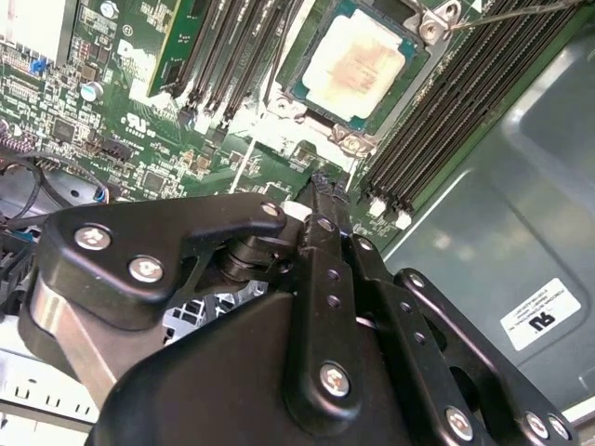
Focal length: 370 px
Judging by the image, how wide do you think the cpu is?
Approx. 0.044 metres.
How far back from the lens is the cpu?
Approx. 0.189 metres.
